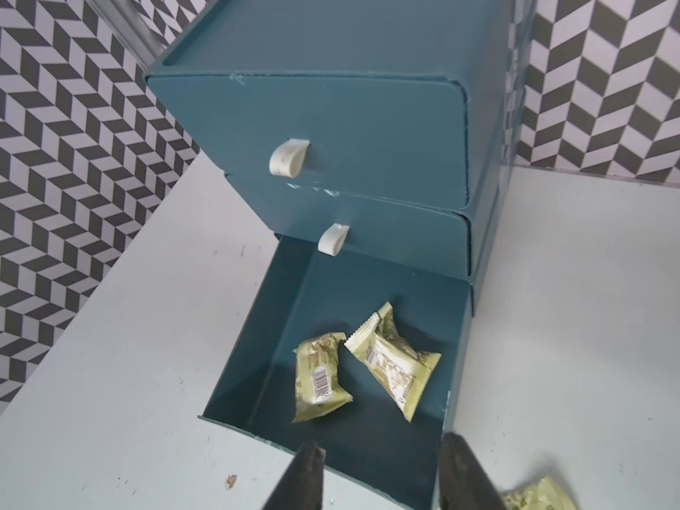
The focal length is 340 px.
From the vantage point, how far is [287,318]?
0.36 m

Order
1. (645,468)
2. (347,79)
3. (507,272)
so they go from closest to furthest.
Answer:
(347,79)
(645,468)
(507,272)

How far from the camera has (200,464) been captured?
1.110ft

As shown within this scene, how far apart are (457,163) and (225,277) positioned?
0.36 m

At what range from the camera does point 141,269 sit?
49.7 cm

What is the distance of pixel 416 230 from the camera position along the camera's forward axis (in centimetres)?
21.7

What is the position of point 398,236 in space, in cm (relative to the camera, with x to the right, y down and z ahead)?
(4.1, -1.2, 23.7)

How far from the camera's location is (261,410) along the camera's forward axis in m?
0.34

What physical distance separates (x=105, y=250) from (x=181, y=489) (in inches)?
15.79

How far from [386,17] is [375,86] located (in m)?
0.04

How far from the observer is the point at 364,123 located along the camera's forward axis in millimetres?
159

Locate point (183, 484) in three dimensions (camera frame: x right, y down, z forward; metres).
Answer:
(-0.150, 0.205, 0.335)

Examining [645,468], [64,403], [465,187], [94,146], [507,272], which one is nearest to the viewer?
[465,187]

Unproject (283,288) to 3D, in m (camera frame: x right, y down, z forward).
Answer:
(-0.056, 0.033, 0.356)

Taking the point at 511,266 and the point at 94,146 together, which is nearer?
the point at 511,266

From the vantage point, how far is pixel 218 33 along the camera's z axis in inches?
7.65

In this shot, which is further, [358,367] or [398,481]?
[358,367]

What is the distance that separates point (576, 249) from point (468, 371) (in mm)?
161

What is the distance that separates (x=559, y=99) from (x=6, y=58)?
632mm

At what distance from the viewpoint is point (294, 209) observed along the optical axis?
0.27 meters

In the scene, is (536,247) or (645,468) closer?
(645,468)

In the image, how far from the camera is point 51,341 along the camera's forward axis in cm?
54.0

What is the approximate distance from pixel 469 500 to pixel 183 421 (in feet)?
1.22
